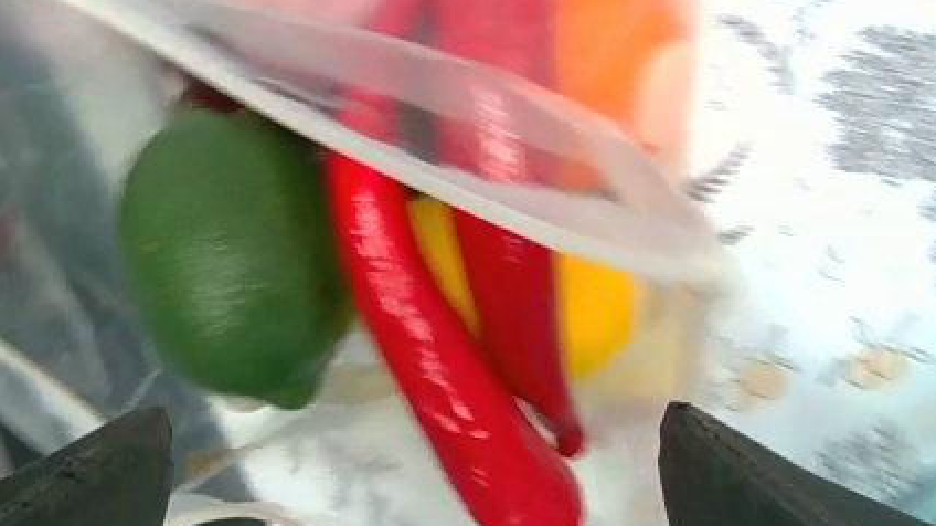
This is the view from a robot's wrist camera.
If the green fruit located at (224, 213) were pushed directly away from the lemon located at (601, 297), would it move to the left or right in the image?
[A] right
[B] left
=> B
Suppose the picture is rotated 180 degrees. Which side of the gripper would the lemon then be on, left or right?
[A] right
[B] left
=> B
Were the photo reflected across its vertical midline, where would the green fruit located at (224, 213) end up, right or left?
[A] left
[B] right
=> B
